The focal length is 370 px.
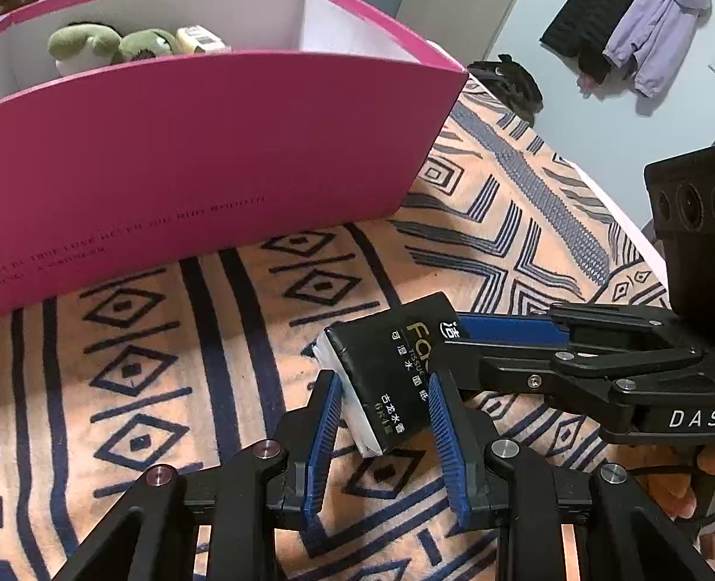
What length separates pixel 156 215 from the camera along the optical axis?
0.439 feet

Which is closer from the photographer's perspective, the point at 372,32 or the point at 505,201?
the point at 372,32

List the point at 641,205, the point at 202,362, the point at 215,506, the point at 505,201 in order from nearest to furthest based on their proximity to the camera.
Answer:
the point at 215,506
the point at 202,362
the point at 505,201
the point at 641,205

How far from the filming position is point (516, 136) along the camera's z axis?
1.187ft

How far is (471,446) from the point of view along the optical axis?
0.070m

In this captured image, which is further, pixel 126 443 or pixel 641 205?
pixel 641 205

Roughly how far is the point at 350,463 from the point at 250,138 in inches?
5.05

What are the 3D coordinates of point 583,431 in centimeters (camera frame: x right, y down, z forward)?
(12.3, 7.8, 16.5)

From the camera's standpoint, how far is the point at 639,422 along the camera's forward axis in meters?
0.079

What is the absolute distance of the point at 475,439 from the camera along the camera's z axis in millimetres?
74

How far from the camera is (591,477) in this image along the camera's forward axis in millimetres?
60

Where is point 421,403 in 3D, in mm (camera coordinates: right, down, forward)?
(20, 37, 116)

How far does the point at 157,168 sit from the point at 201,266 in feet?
0.196

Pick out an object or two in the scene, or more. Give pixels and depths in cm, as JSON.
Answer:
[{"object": "peach blanket", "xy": [160, 392], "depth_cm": 12.7}]

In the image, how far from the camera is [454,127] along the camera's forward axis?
1.070 feet

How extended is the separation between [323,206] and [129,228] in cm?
9.4

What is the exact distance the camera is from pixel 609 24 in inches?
31.17

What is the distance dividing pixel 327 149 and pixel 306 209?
3.6 centimetres
